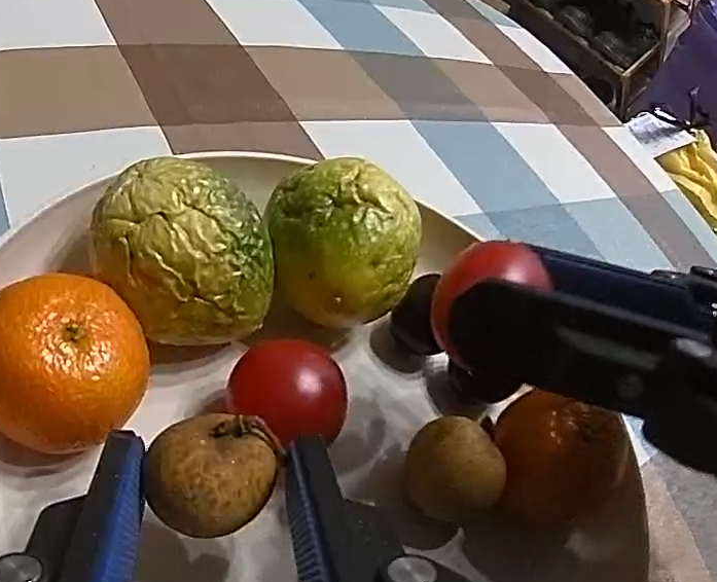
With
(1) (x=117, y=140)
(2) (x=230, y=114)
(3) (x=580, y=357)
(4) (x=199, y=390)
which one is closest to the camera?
(3) (x=580, y=357)

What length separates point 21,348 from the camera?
4.43 inches

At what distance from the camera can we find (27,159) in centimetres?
19.3

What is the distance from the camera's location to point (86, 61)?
242mm

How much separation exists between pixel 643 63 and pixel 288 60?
4.406ft

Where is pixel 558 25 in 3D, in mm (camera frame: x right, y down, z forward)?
(520, -638, 1416)

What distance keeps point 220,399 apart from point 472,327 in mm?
72

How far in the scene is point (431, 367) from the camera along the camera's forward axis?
0.658ft

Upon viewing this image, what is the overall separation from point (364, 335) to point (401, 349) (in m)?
0.013

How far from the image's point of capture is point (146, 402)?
0.499 feet

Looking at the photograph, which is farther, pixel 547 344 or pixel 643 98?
pixel 643 98

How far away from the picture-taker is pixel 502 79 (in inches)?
15.69

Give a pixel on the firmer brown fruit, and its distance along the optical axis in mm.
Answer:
(214,478), 106 mm

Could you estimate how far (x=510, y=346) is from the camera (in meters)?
0.123

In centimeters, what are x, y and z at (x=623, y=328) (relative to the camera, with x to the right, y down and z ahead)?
(5.1, 0.7, 11.3)

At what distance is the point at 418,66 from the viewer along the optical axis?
1.171 feet

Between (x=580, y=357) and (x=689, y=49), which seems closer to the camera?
(x=580, y=357)

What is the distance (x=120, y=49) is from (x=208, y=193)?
0.156m
